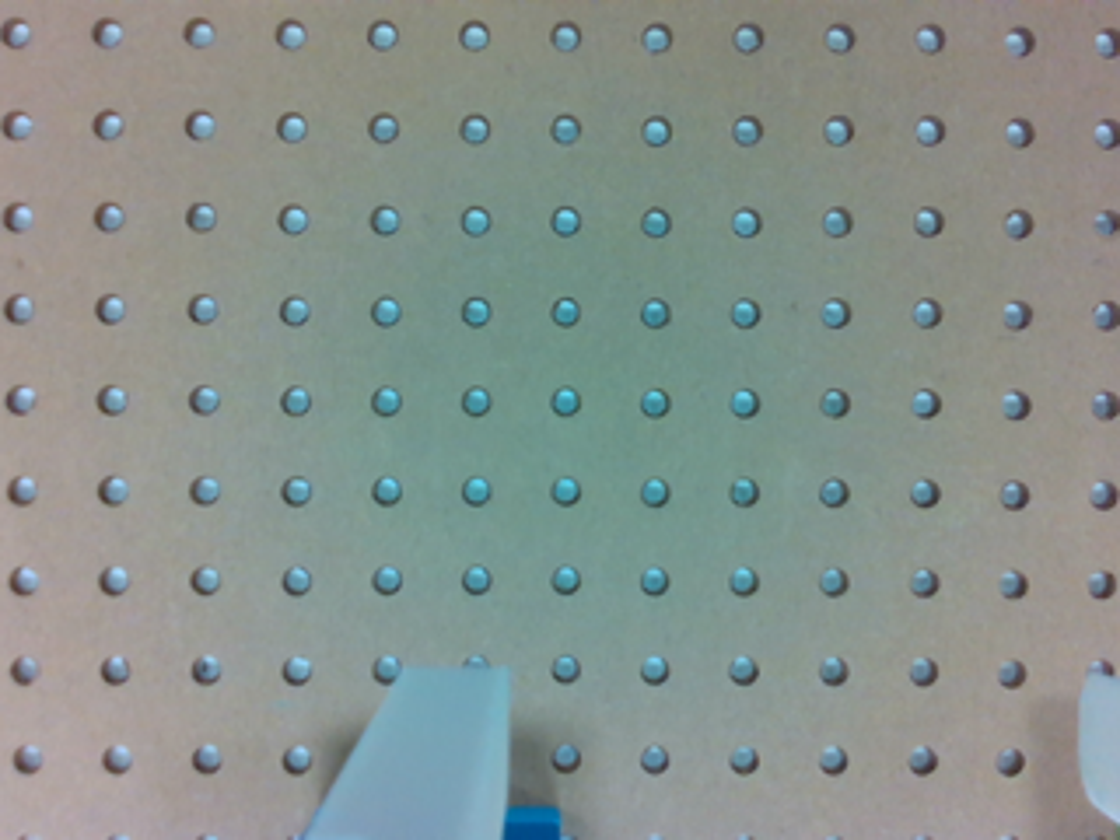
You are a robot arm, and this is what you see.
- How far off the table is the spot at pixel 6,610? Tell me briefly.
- It's 0 centimeters up.
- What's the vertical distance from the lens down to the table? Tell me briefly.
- The camera is at 30 centimeters.
